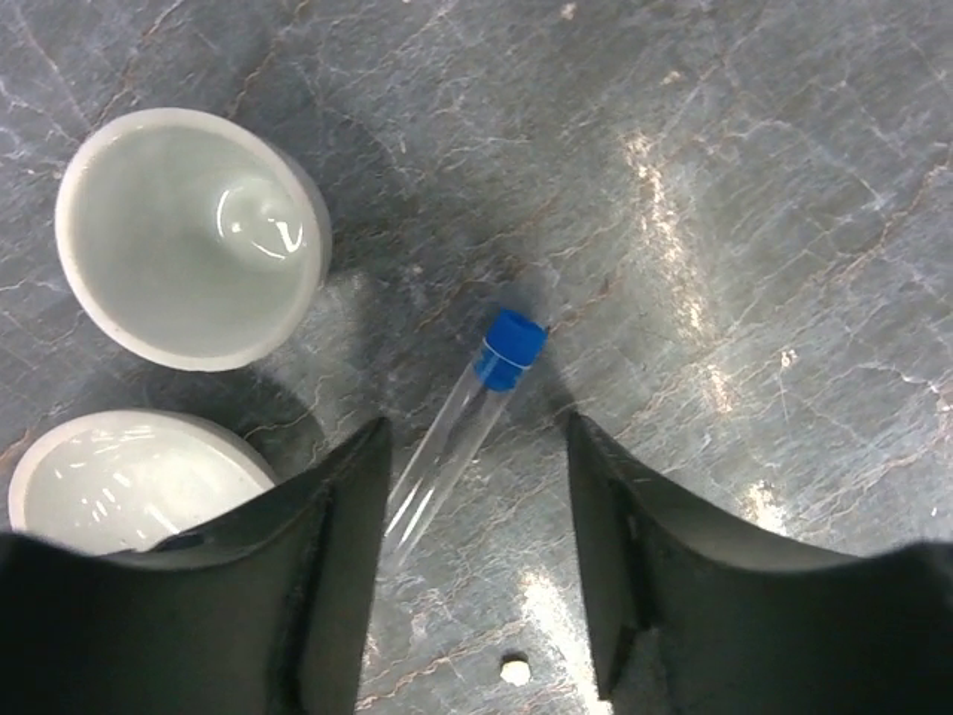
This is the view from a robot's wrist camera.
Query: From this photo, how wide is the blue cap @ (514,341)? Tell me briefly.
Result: Around 1.2 centimeters, I'd say.
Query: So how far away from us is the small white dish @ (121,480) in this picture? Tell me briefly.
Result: Around 14.5 centimeters.
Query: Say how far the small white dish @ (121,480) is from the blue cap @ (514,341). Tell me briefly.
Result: 10.4 centimeters or so.
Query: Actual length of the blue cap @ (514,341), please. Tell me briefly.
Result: About 1.8 centimeters.
